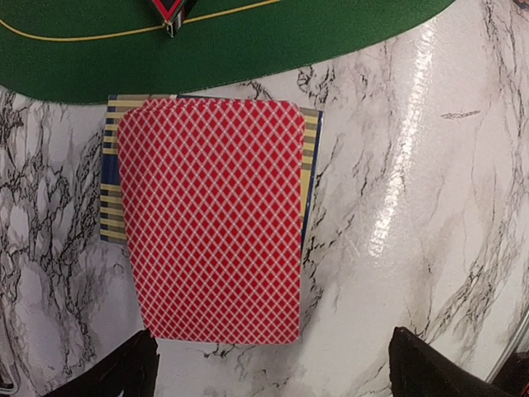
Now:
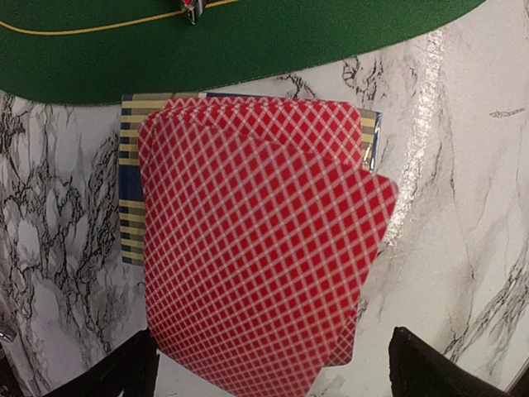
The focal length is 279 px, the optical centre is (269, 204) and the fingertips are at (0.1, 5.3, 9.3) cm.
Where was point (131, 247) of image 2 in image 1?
[108, 226]
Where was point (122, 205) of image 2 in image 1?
[103, 188]
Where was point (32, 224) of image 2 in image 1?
[23, 209]
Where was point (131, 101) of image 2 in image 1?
[115, 100]
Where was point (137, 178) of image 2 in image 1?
[116, 164]
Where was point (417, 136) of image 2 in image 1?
[367, 135]
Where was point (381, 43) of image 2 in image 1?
[333, 53]
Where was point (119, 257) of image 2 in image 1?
[99, 240]
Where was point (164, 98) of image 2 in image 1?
[143, 99]
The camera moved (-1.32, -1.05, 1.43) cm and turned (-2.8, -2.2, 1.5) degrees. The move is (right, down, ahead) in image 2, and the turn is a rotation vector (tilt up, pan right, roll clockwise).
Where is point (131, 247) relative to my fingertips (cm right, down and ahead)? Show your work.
Same point in image 1: (108, 226)
Lens distortion: large, but it has little effect on this depth
Corrected for the turn = (108, 226) rotated by (2.8, 2.2, -1.5) degrees = (123, 216)
Shift in y = 216 - 247 = -31 px
Pixels from centre = 216 - 204 = 12 px
Depth = (focal length * move down - pixels from centre * move ahead) / shift = (279 * (-1.05) - 12 * 1.43) / (-31) = (-292.95 - 17.16) / (-31) = -310.11 / (-31) = 10.0 cm
Right of the camera ≈ -5.5 cm
Down from the camera ≈ 1.7 cm
From the fingertips = (right, down, depth) - fingertips = (-5.5, 1.7, 10.0) - (0.1, 5.3, 9.3) = (-5.6, -3.6, 0.7) cm
Between the fingers? no
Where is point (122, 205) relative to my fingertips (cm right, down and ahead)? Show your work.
Same point in image 1: (103, 188)
Lens distortion: large, but it has little effect on this depth
Corrected for the turn = (103, 188) rotated by (2.8, 2.2, -1.5) degrees = (116, 179)
Shift in y = 179 - 205 = -26 px
Pixels from centre = 179 - 204 = -25 px
Depth = (focal length * move down - pixels from centre * move ahead) / shift = (279 * (-1.05) - (-25) * 1.43) / (-26) = (-292.95 - (-35.75)) / (-26) = -257.2 / (-26) = 9.9 cm
Right of the camera ≈ -5.7 cm
Down from the camera ≈ 0.1 cm
From the fingertips = (right, down, depth) - fingertips = (-5.7, 0.1, 9.9) - (0.1, 5.3, 9.3) = (-5.8, -5.2, 0.6) cm
Between the fingers? no
